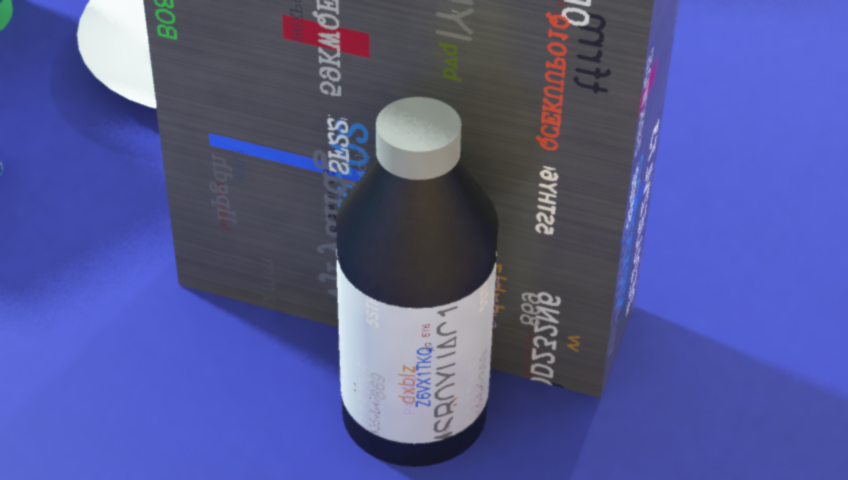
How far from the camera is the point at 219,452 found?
671 millimetres

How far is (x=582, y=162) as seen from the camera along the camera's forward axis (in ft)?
2.004

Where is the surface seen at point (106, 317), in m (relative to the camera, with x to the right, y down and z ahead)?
(-0.139, 0.034, 0.724)

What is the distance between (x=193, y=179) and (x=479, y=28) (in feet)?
0.534

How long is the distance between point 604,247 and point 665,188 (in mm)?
164

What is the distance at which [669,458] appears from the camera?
672 millimetres

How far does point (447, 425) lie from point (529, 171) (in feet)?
0.355

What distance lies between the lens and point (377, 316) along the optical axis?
61.1 centimetres

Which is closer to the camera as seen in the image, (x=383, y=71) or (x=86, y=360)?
(x=383, y=71)

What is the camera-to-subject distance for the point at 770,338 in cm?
72.0

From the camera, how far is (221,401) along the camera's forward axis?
2.264 ft

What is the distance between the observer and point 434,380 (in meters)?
0.632

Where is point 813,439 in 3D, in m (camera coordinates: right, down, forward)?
(0.160, 0.082, 0.680)

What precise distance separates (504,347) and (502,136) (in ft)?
0.373

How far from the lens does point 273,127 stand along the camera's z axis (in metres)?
0.653

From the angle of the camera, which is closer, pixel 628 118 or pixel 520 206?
pixel 628 118

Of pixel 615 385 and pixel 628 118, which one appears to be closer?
pixel 628 118
